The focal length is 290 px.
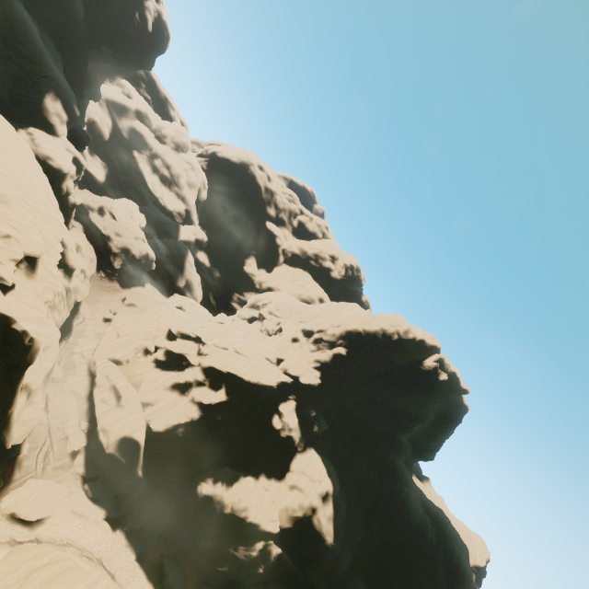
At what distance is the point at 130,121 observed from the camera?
251 ft

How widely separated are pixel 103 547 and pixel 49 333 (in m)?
19.7

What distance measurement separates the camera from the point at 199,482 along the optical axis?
31.1 metres

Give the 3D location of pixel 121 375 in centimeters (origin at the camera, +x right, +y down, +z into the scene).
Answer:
(-2071, 972, 3516)

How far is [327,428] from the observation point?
44.4 m

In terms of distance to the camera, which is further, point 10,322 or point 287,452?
point 287,452

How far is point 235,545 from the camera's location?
2962 cm

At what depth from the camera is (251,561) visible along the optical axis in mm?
29406

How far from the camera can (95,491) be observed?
2870 centimetres

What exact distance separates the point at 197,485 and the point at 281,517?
989 centimetres

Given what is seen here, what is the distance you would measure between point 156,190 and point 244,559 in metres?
72.5

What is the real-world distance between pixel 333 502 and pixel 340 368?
1646 cm

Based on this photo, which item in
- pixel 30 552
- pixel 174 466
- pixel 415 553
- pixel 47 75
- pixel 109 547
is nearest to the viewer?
pixel 30 552

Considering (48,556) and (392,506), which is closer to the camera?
(48,556)

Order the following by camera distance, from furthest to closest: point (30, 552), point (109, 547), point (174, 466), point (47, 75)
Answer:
1. point (47, 75)
2. point (174, 466)
3. point (109, 547)
4. point (30, 552)

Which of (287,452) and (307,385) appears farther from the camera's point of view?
(307,385)

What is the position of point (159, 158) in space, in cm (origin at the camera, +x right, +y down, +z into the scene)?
(-3537, -3561, 7725)

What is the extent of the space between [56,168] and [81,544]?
3756 cm

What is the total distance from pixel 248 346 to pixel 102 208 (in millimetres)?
37970

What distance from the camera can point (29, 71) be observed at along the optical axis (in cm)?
3500

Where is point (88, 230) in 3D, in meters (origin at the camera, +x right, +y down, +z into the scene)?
(-36.21, -11.26, 51.84)

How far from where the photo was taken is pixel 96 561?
24422 millimetres

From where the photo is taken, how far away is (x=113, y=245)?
2048 inches
